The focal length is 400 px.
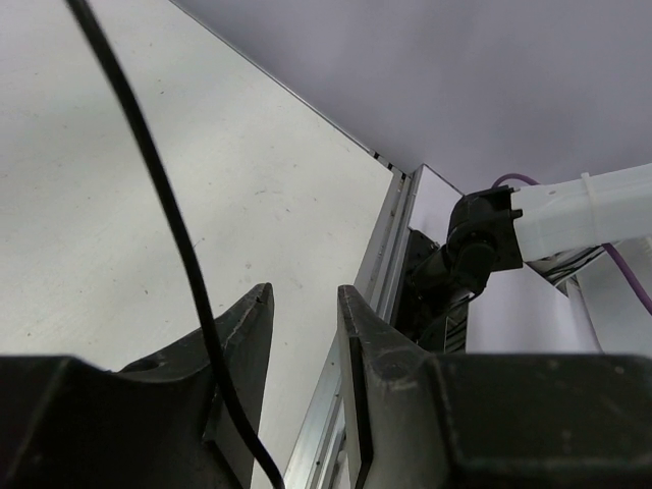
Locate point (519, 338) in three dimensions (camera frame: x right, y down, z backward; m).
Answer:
(0.286, 0.129, -0.565)

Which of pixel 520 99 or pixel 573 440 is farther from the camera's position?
pixel 520 99

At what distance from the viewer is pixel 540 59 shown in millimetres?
552

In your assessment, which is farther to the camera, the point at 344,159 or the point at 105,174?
the point at 344,159

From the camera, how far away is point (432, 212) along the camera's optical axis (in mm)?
629

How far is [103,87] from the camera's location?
0.41m

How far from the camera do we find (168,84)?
47.0 centimetres

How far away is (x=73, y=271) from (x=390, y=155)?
0.54 meters

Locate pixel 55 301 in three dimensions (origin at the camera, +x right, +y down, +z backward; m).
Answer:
(-0.181, 0.036, -0.273)

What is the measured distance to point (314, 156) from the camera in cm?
54.8

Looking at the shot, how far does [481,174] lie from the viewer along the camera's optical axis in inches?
26.91

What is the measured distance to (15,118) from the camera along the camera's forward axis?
0.34 meters

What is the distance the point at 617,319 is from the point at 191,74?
76.7 cm

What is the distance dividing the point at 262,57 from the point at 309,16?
4.02 inches

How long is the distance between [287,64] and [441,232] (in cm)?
36.8

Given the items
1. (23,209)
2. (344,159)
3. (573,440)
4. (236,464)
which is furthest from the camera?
(344,159)

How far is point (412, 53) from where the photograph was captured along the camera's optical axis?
59.6 cm
